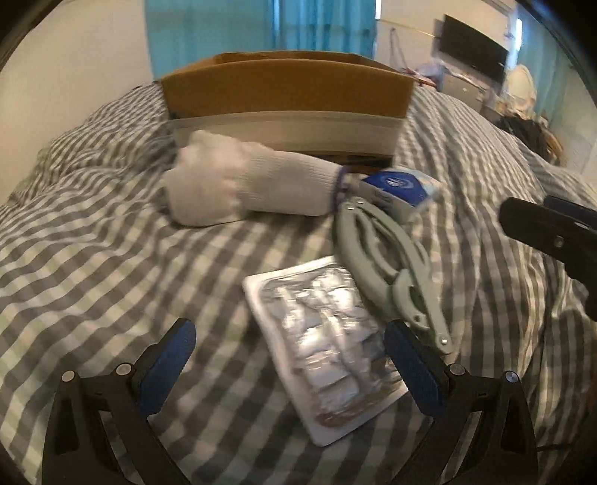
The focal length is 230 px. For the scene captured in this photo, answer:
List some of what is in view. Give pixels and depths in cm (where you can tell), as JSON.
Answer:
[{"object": "white glove", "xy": [239, 183], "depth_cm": 13.5}, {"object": "silver foil packet", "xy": [325, 354], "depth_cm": 9.9}, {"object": "grey-green folding hanger", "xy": [388, 269]}, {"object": "blue tissue pack", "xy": [396, 187], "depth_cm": 15.3}]

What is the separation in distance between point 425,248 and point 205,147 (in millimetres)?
169

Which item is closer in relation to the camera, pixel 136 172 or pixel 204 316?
pixel 204 316

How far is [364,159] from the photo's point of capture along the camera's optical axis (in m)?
0.192

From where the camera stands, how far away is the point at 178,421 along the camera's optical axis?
0.252 ft

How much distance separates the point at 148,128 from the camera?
250 mm

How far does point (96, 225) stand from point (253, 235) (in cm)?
13.1

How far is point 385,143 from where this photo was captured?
0.579 ft

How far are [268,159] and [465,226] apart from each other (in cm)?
16.7

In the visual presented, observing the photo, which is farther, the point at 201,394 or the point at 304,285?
the point at 304,285

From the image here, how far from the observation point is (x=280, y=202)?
5.35 inches

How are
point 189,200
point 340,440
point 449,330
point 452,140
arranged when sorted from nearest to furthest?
1. point 340,440
2. point 449,330
3. point 189,200
4. point 452,140

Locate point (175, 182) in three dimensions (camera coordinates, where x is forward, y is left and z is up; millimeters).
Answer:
(133, 75, 48)

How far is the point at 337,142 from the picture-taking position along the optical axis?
175mm

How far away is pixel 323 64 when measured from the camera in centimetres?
11.9

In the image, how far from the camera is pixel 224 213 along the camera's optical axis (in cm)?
14.4

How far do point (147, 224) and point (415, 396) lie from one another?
7.29 inches

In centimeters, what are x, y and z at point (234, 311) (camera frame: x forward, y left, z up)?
(11.4, 2.8, -2.9)
